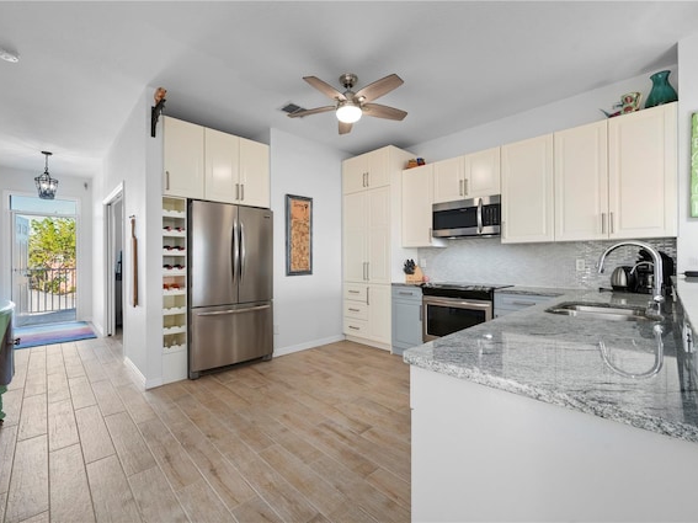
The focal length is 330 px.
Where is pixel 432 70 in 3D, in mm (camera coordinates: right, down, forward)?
(695, -1598, 2798)

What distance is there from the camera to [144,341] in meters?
2.97

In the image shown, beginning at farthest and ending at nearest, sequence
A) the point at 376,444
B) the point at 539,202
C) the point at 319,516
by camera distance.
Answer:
the point at 539,202 → the point at 376,444 → the point at 319,516

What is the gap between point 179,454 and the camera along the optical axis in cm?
195

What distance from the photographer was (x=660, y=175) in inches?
103

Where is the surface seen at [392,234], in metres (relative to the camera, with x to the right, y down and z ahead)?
(0.53, -0.34, 4.16)

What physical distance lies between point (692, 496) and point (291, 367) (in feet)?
10.7

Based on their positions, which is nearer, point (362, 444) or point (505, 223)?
point (362, 444)

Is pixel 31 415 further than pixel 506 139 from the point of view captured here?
No

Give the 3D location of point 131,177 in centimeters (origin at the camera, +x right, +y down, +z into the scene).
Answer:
(-227, -87, 336)

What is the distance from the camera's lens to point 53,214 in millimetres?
5702

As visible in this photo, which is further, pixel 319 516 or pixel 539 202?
pixel 539 202

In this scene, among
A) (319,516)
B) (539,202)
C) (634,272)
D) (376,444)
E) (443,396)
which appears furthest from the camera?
(539,202)

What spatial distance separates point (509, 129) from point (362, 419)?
3379 mm

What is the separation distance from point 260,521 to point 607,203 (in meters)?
3.36

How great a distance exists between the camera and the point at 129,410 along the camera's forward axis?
2.52 meters

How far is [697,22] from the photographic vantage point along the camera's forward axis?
230 centimetres

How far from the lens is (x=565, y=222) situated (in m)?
3.07

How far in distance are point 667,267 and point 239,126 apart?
14.0ft

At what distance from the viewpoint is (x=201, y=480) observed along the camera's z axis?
173cm

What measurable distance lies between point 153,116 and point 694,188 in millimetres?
4314

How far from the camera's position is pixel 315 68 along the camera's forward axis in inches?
106

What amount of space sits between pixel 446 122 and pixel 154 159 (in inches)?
122
